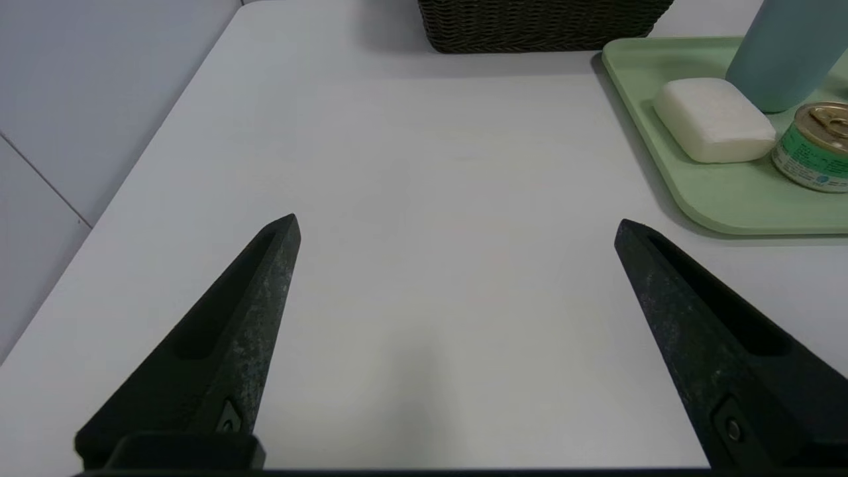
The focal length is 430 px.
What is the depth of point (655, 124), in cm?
36.4
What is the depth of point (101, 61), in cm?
32.9
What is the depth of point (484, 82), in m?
0.422
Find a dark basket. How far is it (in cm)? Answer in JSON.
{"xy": [469, 25], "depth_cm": 42.8}
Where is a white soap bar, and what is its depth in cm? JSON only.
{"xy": [723, 131], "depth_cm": 31.4}
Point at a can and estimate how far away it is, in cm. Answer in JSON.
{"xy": [811, 150], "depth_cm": 29.7}
